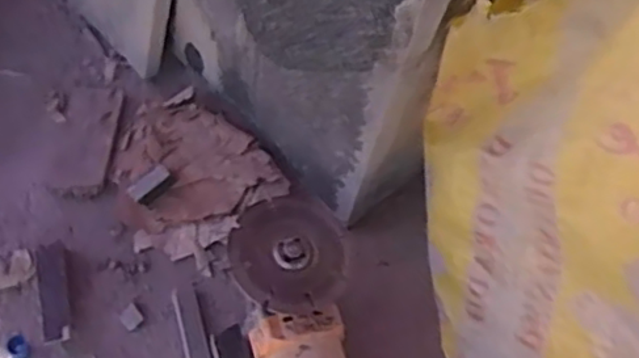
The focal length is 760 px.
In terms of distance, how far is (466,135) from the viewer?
59.8cm

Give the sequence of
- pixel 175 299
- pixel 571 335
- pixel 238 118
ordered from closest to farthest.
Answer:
pixel 571 335
pixel 175 299
pixel 238 118

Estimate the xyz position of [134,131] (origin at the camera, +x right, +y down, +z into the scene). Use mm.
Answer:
(-184, -47, 747)

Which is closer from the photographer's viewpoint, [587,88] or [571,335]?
[587,88]

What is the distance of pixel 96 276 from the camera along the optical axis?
678mm

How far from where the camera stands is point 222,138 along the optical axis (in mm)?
734

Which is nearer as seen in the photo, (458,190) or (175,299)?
(458,190)

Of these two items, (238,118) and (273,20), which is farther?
(238,118)

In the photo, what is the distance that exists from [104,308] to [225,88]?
0.244m

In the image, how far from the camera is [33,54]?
78.9 cm

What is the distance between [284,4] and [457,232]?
0.739ft

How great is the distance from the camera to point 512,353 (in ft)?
2.006

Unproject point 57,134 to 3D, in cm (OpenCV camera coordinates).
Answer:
(-26.1, -4.4, 74.1)

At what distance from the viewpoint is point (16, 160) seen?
720 mm

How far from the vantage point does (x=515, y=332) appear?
602 mm

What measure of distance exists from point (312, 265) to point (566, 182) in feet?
0.679

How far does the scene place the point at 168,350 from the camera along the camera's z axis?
65.6 cm

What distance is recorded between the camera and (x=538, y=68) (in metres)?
0.565

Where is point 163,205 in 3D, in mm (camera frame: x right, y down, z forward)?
(-148, 25, 715)

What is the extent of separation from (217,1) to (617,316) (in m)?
0.409

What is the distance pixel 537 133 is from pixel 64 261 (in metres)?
0.422

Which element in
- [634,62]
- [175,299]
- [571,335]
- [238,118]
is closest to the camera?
[634,62]

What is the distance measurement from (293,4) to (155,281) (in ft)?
0.916
